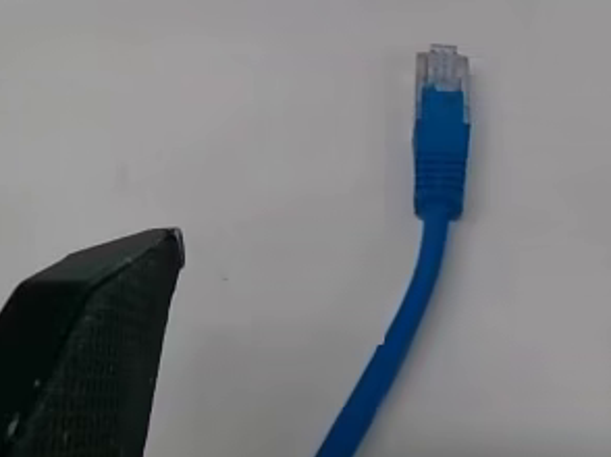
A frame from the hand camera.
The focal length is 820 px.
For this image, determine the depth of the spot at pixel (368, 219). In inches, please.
6.3 inches

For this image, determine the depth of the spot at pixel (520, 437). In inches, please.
5.3 inches

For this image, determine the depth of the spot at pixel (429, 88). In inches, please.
6.7 inches

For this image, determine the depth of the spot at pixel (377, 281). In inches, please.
6.0 inches

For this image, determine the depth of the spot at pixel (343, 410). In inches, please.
5.3 inches

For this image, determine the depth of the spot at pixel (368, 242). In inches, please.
6.2 inches

